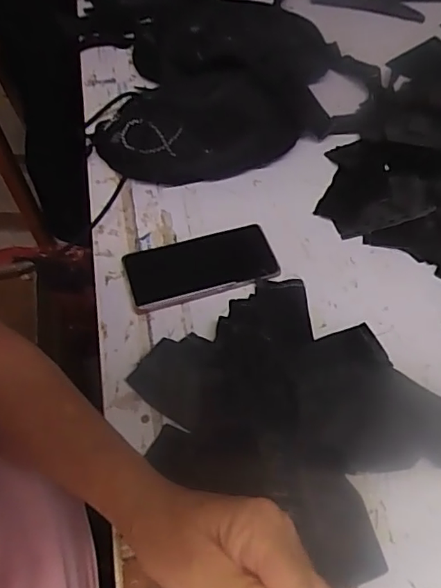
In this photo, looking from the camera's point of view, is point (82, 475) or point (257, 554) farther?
point (82, 475)

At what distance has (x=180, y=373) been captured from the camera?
18.78 inches

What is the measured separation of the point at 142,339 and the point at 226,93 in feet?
1.129

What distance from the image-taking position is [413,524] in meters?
0.425

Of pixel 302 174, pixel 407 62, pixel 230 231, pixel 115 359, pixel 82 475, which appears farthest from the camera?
pixel 407 62

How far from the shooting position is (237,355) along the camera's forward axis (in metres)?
0.473

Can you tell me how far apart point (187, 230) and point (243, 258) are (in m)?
0.081

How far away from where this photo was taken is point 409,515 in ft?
1.405

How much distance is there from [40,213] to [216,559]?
1338 millimetres

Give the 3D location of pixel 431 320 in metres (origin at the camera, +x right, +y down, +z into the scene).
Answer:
(0.224, 0.028, 0.537)

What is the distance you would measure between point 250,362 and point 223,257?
152mm

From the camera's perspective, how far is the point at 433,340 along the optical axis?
0.526 metres

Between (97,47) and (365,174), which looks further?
(97,47)

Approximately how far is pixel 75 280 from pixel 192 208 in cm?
94.7

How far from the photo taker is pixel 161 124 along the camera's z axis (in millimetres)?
636

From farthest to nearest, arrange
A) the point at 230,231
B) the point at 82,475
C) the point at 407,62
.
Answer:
the point at 407,62 > the point at 230,231 > the point at 82,475

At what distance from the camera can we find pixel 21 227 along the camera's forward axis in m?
1.502

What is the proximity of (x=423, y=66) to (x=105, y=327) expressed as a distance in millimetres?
655

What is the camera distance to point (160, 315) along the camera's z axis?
1.775 feet

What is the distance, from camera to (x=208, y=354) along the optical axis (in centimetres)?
48.5

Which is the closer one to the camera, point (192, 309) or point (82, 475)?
point (82, 475)

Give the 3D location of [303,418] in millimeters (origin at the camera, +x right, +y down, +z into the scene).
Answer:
(71, 107, 435)

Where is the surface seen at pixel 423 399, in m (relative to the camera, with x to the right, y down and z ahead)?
(0.192, 0.100, 0.478)
